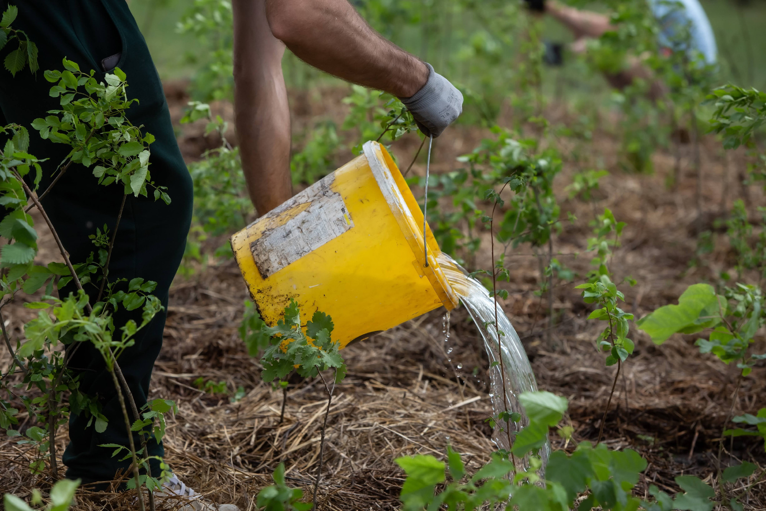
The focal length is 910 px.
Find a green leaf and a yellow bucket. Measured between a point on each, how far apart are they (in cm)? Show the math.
Green leaf: at (678, 313), depth ≈ 127.1 cm
Yellow bucket: at (346, 252), depth ≈ 129.9 cm
Offset in the image plane ≈ 47.1 cm
Depth offset = 129.9 - 127.1 = 2.8 cm
Distance = √(offset in the image plane² + depth offset²) = √(47.1² + 2.8²) = 47.2 cm
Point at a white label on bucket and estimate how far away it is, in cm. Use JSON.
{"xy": [302, 229], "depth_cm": 131.4}
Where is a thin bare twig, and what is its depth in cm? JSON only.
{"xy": [496, 325], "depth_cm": 129.8}
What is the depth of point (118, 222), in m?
1.206
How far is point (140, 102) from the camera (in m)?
1.241
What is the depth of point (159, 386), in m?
1.648
